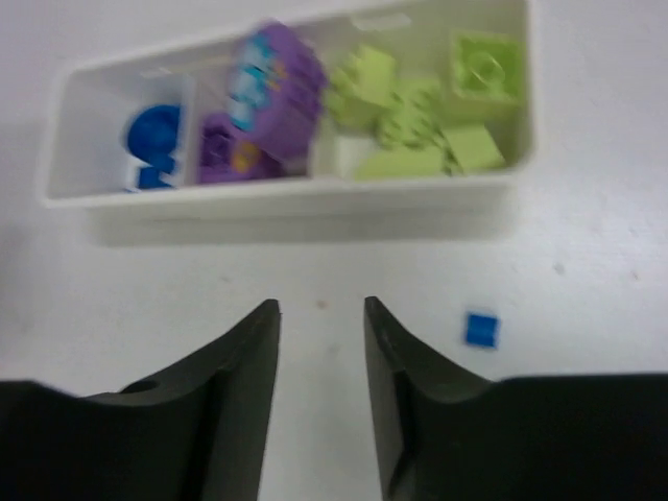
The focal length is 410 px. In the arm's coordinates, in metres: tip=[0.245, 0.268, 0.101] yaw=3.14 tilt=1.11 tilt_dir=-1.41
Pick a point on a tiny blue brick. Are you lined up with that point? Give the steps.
Tiny blue brick: pixel (481, 328)
Going straight down, the gripper lands at: (380, 319)
Offset right in the picture ≈ 0.055 m
Offset up in the picture ≈ -0.007 m
Picture right, in the arm's axes = (cos(yaw), sin(yaw)) = (cos(3.14), sin(3.14)) = (-1.000, 0.002)
Picture up, in the arm's axes = (-sin(yaw), cos(yaw)) = (-0.002, -1.000)
Move = offset right · picture right + offset up · picture up = 0.055 · (-1.000, 0.002) + (-0.007) · (-0.002, -1.000) = (-0.055, 0.007) m
Goal = tip + move = (0.245, 0.268) + (-0.055, 0.007) = (0.190, 0.275) m
Length of the move = √((-0.055)² + 0.007²) = 0.055 m
Lined up (within 0.02 m)? 0.055 ≥ 0.02, so no
